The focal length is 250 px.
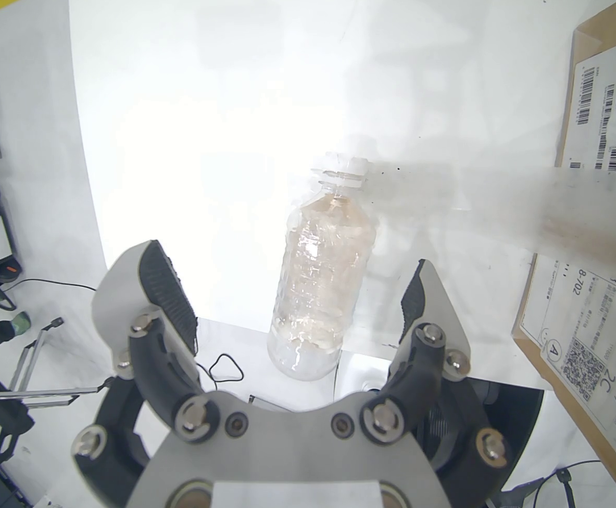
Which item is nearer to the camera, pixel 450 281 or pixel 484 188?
pixel 484 188

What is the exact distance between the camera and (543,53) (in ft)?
0.505

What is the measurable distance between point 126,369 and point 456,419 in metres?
0.105

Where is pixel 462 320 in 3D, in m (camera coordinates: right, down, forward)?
(0.139, 0.060, 0.230)

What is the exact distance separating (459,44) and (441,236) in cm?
13.6

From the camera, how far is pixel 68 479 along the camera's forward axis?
2.020 m

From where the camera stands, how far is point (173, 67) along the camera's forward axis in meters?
0.200

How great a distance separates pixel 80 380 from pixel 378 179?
218.5 cm

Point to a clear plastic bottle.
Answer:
(324, 279)

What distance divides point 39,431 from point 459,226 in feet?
11.284

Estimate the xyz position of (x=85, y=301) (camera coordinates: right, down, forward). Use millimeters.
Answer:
(-1192, 257, 1212)

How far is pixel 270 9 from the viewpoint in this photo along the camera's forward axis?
0.568ft

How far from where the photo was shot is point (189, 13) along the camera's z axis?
18.3 centimetres

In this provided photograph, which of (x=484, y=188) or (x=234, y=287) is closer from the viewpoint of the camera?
(x=484, y=188)

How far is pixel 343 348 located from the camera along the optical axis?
0.267 m

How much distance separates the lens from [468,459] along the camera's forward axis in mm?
64

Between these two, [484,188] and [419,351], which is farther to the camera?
[484,188]

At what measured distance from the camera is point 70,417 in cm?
164.0
